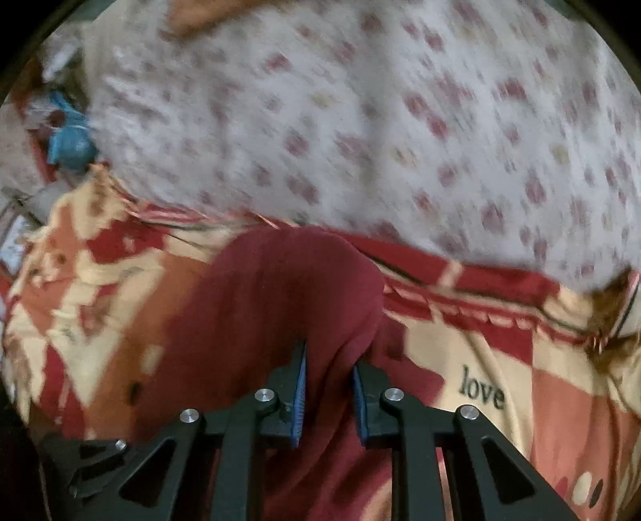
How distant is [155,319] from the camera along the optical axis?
26.6 centimetres

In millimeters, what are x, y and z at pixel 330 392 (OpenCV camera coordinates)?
(4, 49, 105)

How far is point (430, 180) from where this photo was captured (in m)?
0.208

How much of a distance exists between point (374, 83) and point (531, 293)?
26.9cm

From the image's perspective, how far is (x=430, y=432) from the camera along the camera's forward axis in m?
0.057

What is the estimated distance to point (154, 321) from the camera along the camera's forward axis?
263 mm

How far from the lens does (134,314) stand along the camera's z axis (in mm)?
275

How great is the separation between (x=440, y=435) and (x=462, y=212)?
215 mm

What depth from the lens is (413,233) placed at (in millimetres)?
241

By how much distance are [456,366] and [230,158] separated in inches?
13.74

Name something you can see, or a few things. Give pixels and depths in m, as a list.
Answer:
- patterned blanket [472,360]: 0.193 m

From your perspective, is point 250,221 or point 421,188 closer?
point 421,188

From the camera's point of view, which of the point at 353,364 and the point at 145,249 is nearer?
the point at 353,364

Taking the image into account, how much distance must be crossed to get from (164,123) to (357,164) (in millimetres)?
365

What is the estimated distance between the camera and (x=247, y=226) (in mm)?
305

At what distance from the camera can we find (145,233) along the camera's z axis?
0.373 meters

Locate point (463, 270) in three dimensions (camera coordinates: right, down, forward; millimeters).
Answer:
(141, -14, 220)

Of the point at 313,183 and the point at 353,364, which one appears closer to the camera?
the point at 353,364
